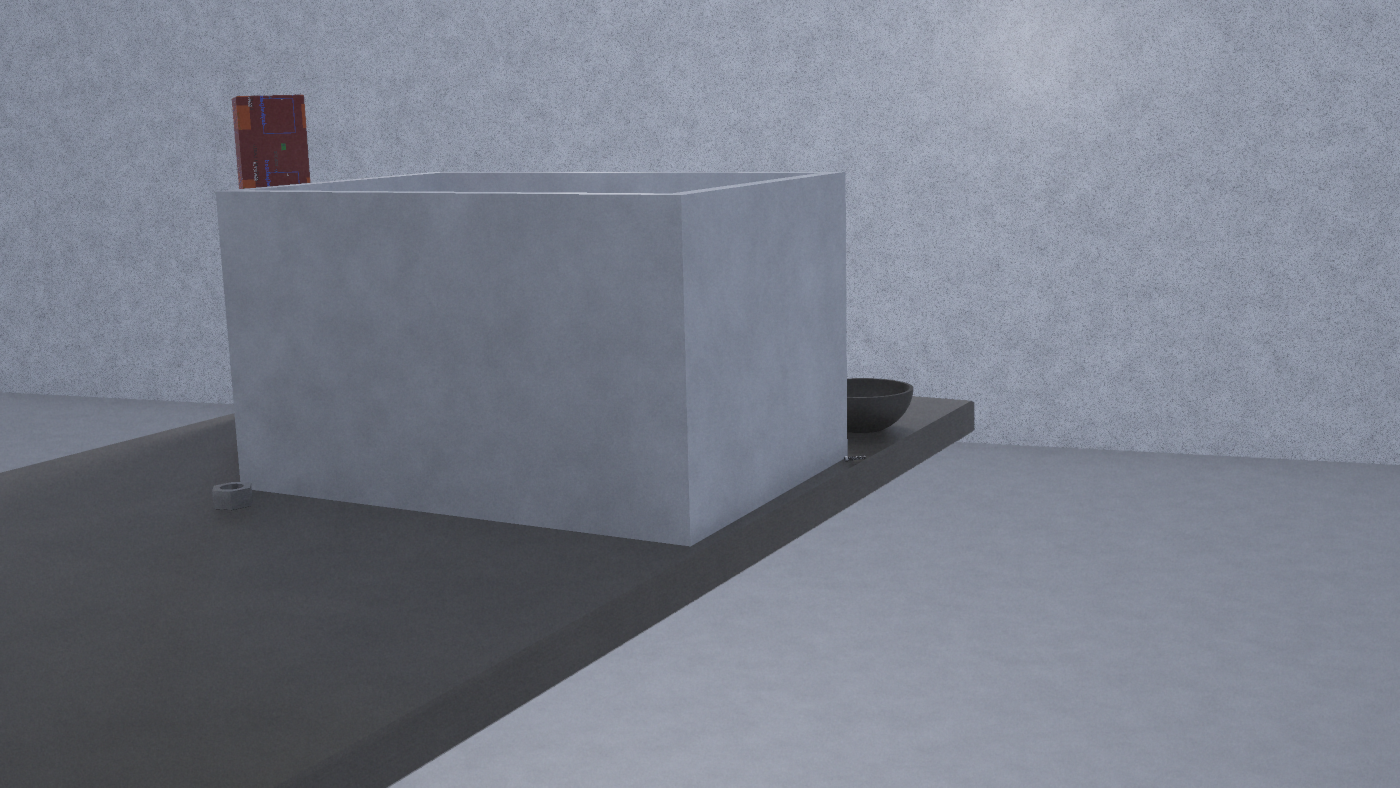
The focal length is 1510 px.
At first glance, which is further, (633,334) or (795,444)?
(795,444)

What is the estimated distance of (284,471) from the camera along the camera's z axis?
110.5cm

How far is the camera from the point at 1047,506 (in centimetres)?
364.1

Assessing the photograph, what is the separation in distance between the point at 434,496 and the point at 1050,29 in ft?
11.028

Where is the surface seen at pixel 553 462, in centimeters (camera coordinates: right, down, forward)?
(-9.6, 4.5, 99.1)

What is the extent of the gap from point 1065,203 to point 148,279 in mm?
3076

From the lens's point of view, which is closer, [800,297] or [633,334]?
[633,334]

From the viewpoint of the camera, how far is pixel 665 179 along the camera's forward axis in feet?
3.915

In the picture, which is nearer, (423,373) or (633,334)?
(633,334)

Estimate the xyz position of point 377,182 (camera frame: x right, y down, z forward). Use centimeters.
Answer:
(-26.0, -17.1, 122.1)

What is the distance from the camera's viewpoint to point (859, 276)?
4340 mm

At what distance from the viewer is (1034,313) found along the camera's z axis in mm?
4193

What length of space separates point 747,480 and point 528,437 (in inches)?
5.91

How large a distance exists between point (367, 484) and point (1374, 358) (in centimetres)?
347.7

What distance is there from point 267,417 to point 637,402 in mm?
314

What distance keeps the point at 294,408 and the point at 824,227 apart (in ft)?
1.331

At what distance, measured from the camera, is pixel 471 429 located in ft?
3.338

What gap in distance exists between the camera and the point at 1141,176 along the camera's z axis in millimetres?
4030

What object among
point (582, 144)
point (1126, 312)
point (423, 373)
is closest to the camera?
point (423, 373)

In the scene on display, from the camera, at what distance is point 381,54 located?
185.79 inches

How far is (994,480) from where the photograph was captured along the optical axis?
12.785 ft

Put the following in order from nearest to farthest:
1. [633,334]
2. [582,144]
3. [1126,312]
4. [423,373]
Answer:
[633,334]
[423,373]
[1126,312]
[582,144]

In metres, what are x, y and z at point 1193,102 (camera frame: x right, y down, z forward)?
(1.289, -0.761, 3.951)
